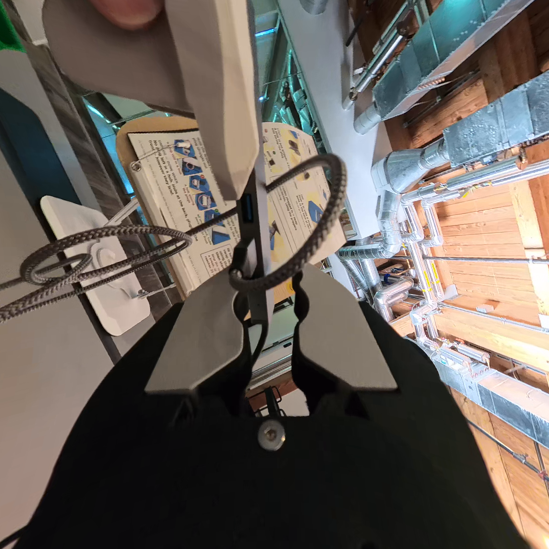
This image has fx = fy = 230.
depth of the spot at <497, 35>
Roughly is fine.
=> 5 feet
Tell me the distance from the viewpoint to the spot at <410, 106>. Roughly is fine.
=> 7 feet
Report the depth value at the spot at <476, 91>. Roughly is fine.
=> 7 feet
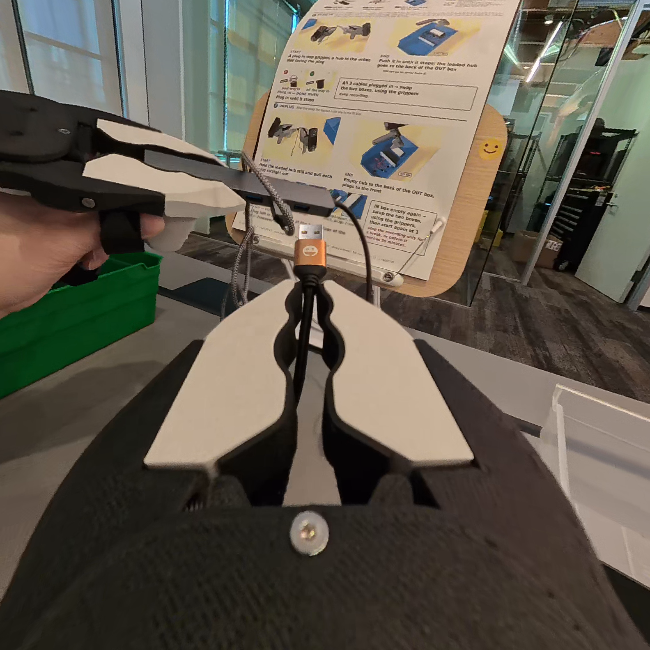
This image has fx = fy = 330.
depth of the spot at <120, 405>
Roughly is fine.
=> 1 foot
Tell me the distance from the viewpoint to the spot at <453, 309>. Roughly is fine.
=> 9 feet
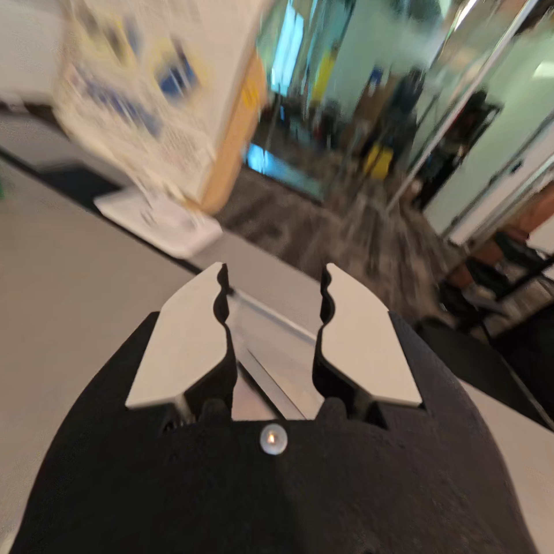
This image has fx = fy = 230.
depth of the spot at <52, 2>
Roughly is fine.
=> 7 feet
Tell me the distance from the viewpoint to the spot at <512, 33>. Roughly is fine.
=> 8 feet
